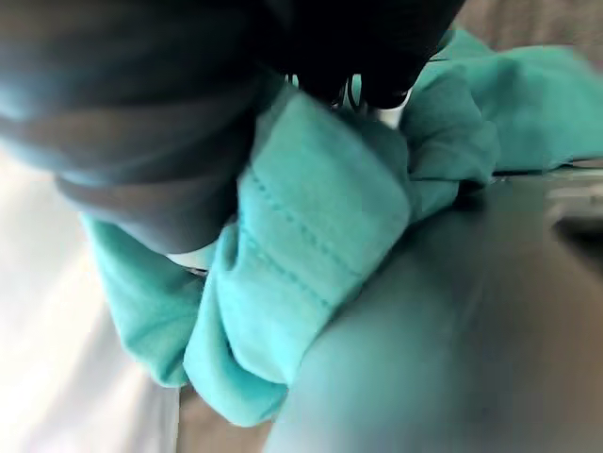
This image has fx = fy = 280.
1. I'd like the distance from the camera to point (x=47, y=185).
130 mm
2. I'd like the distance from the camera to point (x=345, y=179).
63 mm
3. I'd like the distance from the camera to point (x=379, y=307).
69 mm
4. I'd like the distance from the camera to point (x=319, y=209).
64 mm
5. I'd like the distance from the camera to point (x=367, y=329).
66 mm
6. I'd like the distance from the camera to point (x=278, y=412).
75 mm
